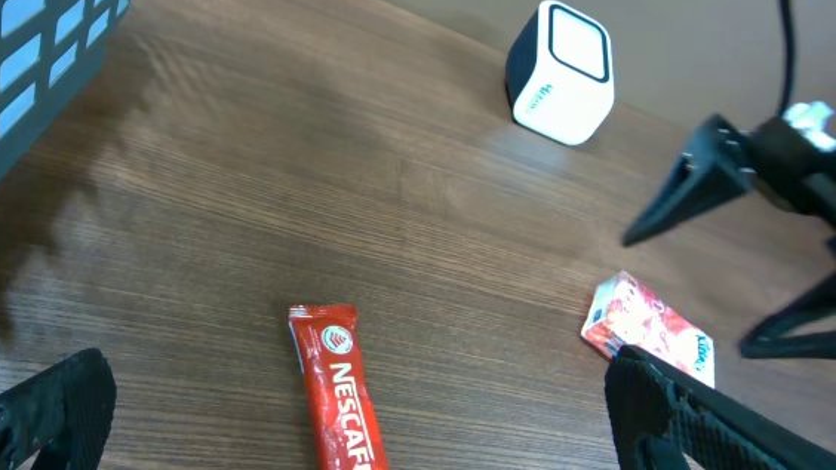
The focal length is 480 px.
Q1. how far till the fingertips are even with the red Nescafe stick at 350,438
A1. 5.9 cm

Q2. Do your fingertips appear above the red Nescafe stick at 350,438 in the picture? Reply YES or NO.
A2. YES

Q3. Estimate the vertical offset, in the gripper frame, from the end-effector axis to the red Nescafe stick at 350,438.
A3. 9.5 cm down

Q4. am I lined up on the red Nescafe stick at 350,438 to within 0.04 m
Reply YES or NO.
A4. NO

